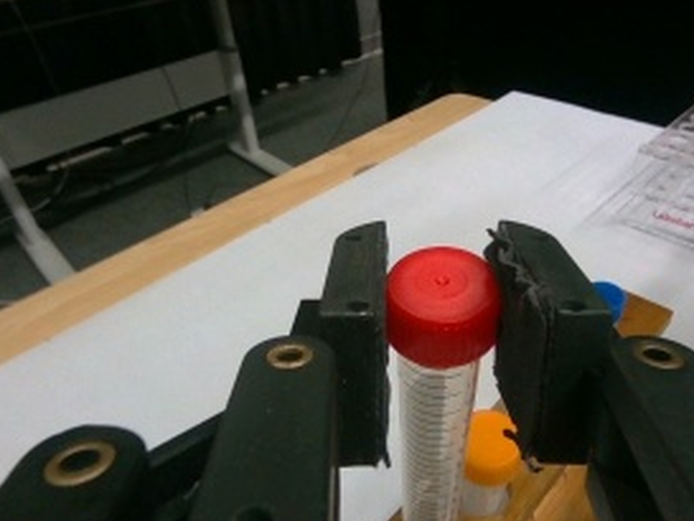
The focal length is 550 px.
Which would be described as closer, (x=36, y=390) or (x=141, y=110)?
(x=36, y=390)

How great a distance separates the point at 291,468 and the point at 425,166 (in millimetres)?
543

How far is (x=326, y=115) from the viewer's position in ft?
7.500

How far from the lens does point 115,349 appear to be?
15.83 inches

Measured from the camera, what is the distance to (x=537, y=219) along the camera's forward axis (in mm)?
476

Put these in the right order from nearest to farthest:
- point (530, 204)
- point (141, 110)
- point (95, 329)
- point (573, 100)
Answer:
1. point (95, 329)
2. point (530, 204)
3. point (573, 100)
4. point (141, 110)

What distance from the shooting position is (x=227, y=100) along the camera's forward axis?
2.388 m

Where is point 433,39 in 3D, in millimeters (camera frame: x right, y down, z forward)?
(231, -589, 1446)

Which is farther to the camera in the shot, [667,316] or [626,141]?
[626,141]

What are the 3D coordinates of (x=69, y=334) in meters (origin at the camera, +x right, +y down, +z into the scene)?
(-0.202, 0.054, 0.420)

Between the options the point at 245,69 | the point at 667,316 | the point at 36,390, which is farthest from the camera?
the point at 245,69

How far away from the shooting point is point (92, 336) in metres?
0.416

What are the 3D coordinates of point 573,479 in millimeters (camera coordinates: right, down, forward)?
(112, 108, 267)

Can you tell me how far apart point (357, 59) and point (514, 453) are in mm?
2827

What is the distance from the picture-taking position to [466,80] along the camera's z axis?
1409 mm

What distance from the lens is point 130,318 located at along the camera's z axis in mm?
427

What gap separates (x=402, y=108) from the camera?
1683 millimetres

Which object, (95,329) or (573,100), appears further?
(573,100)

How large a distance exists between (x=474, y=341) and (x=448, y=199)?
1.464 ft

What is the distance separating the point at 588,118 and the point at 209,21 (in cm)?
182.6

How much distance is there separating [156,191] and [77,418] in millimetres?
1636

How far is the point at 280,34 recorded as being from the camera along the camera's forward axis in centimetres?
242.0

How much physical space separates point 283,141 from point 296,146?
71mm
